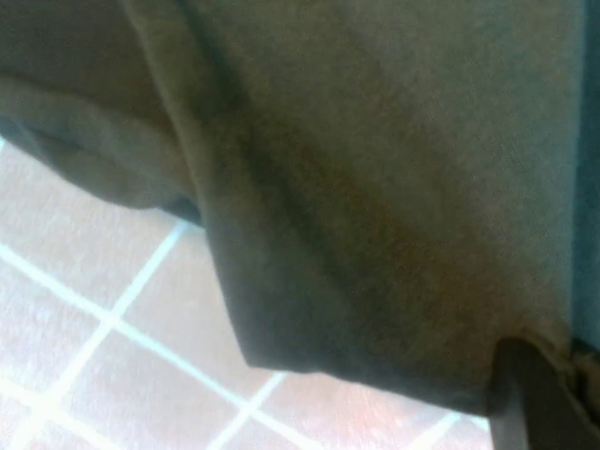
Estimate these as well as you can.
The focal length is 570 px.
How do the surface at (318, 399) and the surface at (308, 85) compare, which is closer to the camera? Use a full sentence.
Comparing the surface at (318, 399) with the surface at (308, 85), the nearer to the camera is the surface at (308, 85).
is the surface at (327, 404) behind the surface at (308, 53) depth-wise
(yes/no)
Yes.
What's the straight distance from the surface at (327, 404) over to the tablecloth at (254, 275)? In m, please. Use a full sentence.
The 3D distance between the surface at (327, 404) and the tablecloth at (254, 275) comes to 0.057 m.
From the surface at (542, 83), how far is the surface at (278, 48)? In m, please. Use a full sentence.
In the real scene, the surface at (542, 83) and the surface at (278, 48) are separated by 0.050 m, point to point.
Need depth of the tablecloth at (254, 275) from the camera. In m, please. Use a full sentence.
The z-distance from the camera to the tablecloth at (254, 275) is 0.121 m.
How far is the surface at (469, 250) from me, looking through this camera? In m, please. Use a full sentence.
The depth of the surface at (469, 250) is 0.110 m.
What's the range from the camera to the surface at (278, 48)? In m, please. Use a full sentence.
The distance between the lens and the surface at (278, 48) is 0.111 m.
